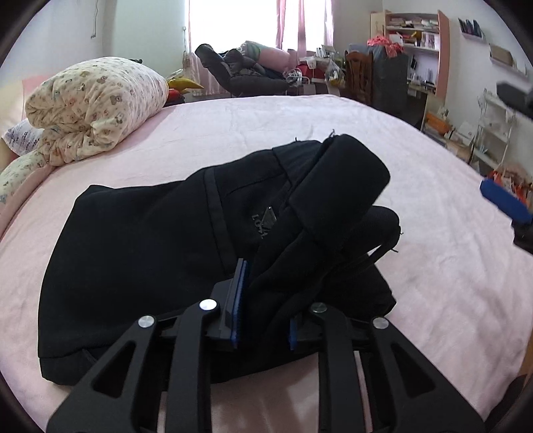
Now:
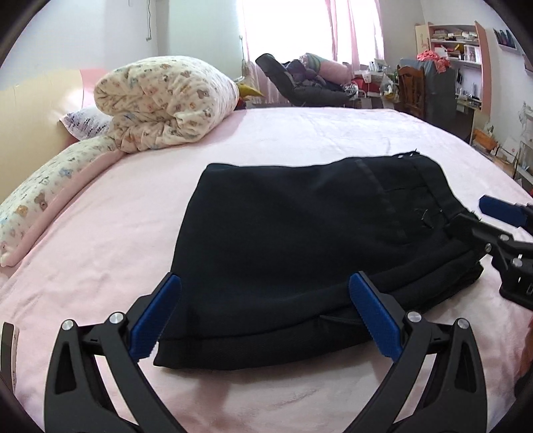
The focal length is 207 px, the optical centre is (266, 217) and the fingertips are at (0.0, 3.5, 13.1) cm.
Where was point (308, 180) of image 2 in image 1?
[148, 204]
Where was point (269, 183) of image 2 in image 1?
[105, 212]
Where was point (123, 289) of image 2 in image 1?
[32, 315]
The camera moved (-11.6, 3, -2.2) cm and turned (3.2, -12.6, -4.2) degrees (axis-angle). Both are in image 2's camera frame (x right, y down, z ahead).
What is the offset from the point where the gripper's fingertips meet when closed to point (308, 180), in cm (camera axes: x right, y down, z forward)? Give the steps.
Match in image 1: (148, 204)
Lens distortion: too large to triangulate
Estimated depth: about 20.9 cm
Right of the camera: about 4.4 cm
Down from the camera: about -3.9 cm
Offset = (right, down, depth) - fingertips = (4.4, -3.9, 20.9) - (0.0, 3.5, 13.1) = (4.4, -7.4, 7.8) cm
Between the fingers? no
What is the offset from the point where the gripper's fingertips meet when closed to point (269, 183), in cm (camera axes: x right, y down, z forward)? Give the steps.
Match in image 1: (105, 212)
Lens distortion: too large to triangulate
Estimated depth: about 20.6 cm
Right of the camera = (x - centre x) * depth / focal length = (269 - 266) * 20.6 / 207 = 0.3 cm
Down from the camera = (y - centre y) * depth / focal length = (183 - 217) * 20.6 / 207 = -3.4 cm
Offset = (right, down, depth) - fingertips = (0.3, -3.4, 20.6) - (0.0, 3.5, 13.1) = (0.3, -6.9, 7.5) cm
Between the fingers? no
